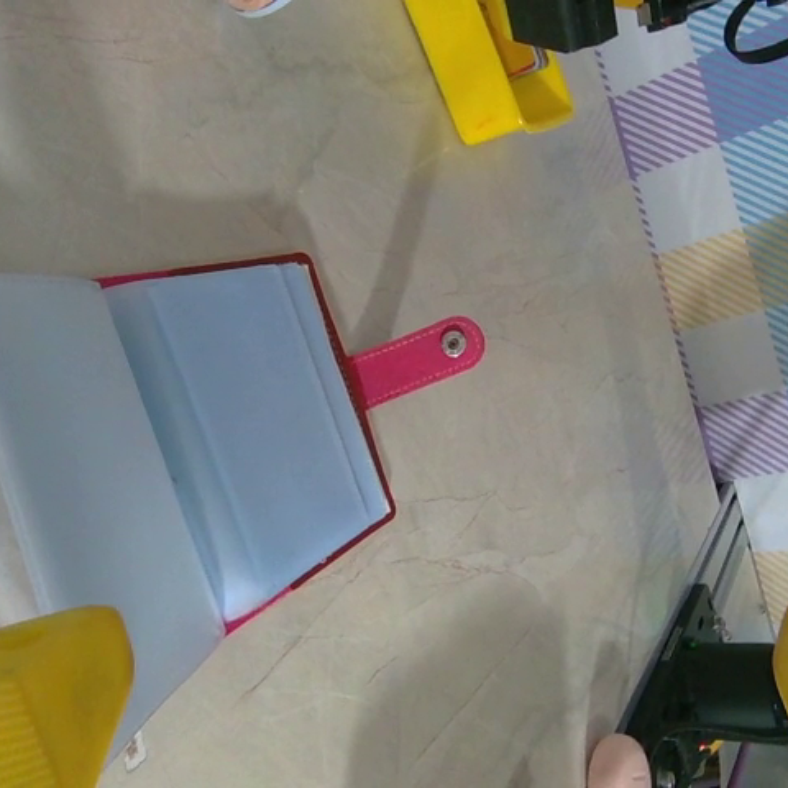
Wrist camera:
In the gripper's forward direction, the gap from the tips to the small yellow plastic tray at [485, 102] measures 300 millimetres.
Getting the TCP in line with the small yellow plastic tray at [485, 102] takes 21 millimetres to the right and 63 millimetres up.
The side of the gripper that the open red folding card holder at [242, 444] is on is the left.
